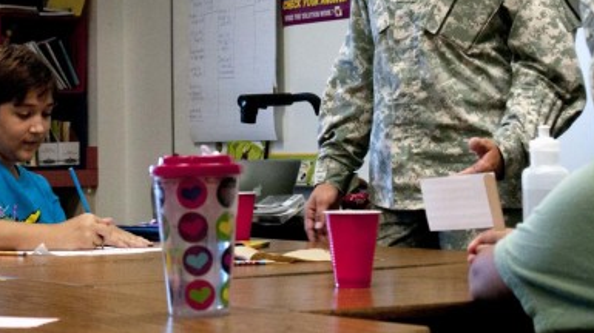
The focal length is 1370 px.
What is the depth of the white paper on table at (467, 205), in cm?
181.2
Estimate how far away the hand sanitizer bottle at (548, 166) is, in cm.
183.6
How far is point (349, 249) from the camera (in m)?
1.773
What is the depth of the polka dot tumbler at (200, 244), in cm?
143.8
